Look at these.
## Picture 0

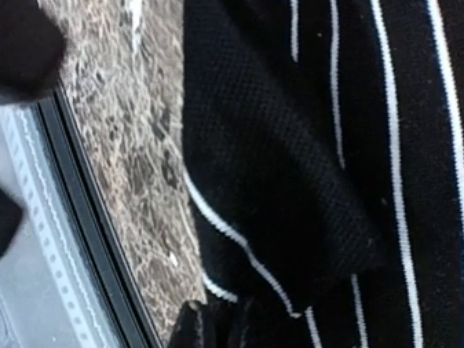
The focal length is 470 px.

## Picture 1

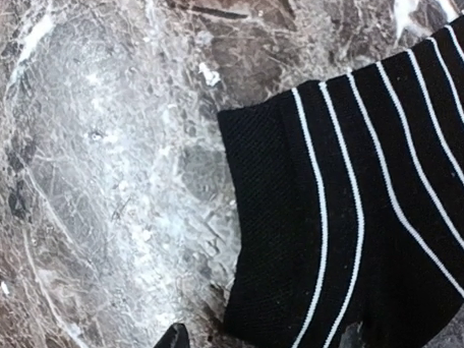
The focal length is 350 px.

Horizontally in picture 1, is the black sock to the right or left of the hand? right
